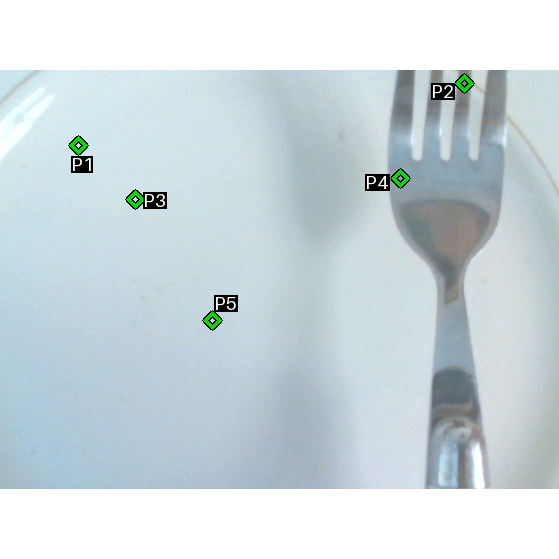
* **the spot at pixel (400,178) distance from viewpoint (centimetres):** 15.5
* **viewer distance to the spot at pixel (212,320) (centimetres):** 17.6
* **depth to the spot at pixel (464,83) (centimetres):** 16.0
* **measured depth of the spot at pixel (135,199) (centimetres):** 17.9
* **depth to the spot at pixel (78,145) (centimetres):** 17.9
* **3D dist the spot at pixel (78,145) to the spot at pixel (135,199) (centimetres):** 2.1
